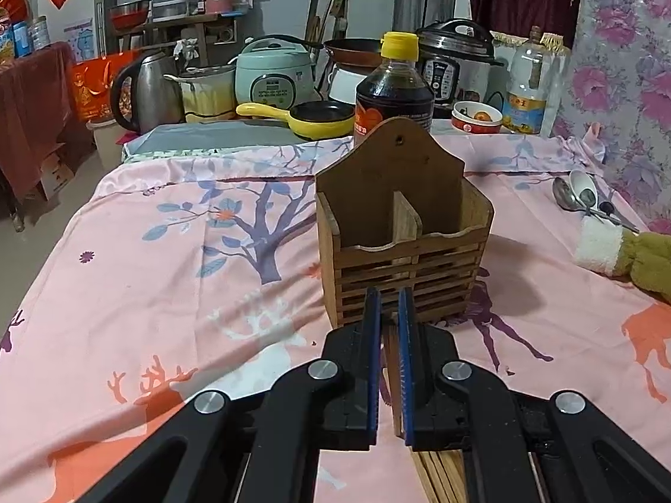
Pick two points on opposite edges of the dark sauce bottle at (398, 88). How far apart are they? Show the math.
Actual size: about 6.7 cm
Edges: (357, 88), (429, 88)
Size in the image = 429 - 357 = 72 px
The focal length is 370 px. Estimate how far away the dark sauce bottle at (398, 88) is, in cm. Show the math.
Distance from the camera = focal length * actual size / size in the image = 370 * 6.7 / 72 = 34.4 cm
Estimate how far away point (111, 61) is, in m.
1.403
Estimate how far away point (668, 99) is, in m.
0.502
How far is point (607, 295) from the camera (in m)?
0.396
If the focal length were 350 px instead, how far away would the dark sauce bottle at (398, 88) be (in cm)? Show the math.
Distance from the camera = focal length * actual size / size in the image = 350 * 6.7 / 72 = 32.6 cm
